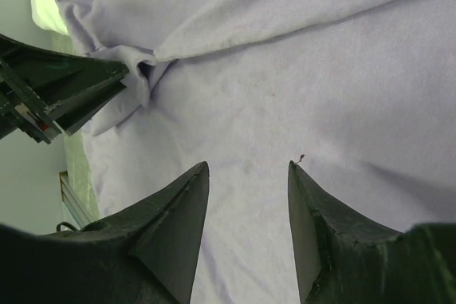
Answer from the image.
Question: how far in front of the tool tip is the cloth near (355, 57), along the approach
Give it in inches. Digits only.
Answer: 1.7

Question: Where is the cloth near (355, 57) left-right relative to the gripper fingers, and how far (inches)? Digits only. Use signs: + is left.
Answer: -2.1

